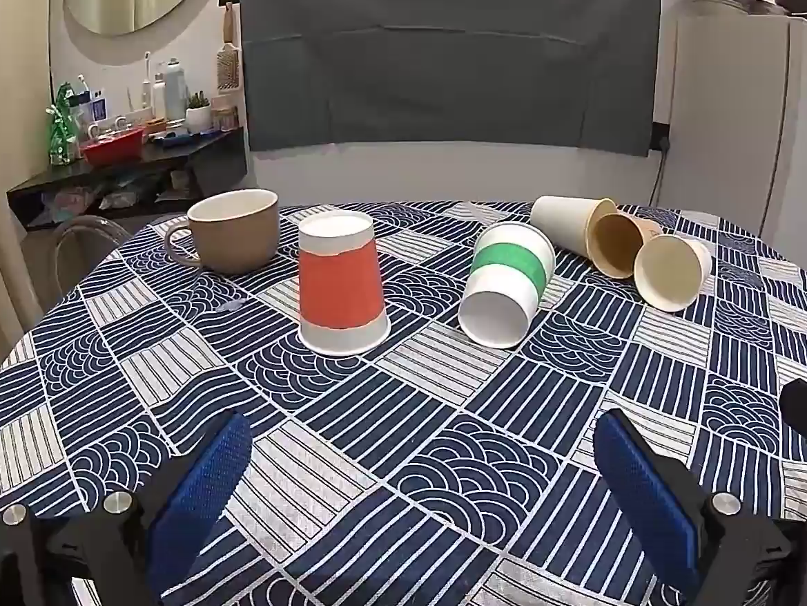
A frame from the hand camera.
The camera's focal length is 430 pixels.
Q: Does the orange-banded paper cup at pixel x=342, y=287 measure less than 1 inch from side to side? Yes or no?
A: No
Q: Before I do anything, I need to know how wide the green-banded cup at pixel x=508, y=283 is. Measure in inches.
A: 2.3 inches
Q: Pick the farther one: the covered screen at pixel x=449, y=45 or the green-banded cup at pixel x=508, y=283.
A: The covered screen
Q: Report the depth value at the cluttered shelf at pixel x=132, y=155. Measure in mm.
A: 799 millimeters
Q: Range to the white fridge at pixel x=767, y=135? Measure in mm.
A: 689 millimeters
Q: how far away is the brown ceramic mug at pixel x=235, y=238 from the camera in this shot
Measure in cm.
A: 38.6 centimeters
